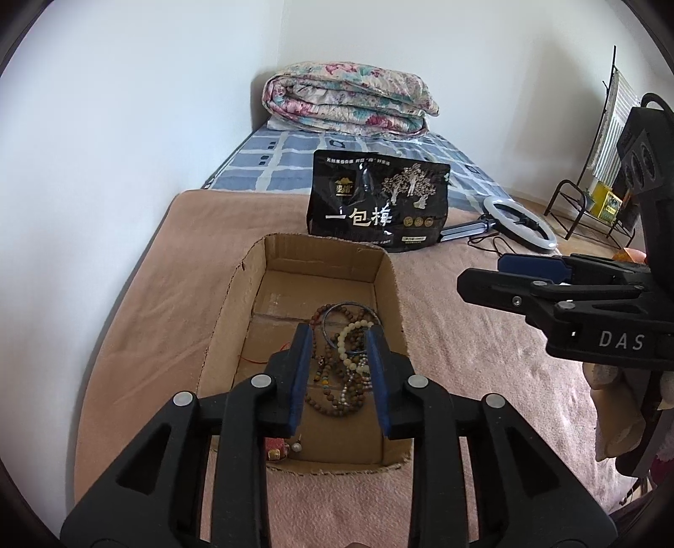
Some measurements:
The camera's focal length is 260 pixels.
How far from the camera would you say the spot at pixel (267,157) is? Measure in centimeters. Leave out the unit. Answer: 72.5
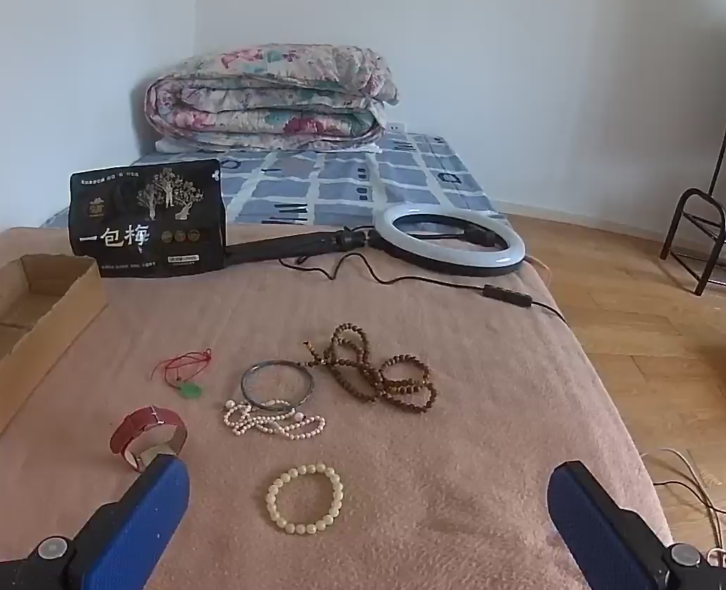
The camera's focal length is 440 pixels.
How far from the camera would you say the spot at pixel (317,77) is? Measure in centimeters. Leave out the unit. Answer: 109.3
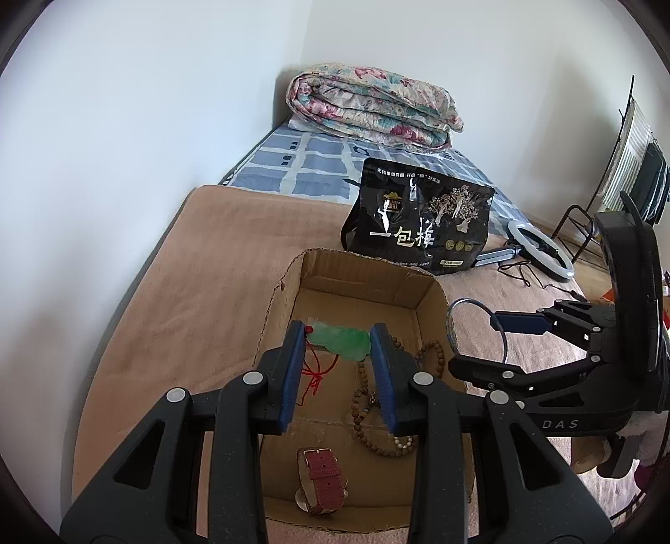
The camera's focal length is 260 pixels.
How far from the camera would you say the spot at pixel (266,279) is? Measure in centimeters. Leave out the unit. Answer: 31.9
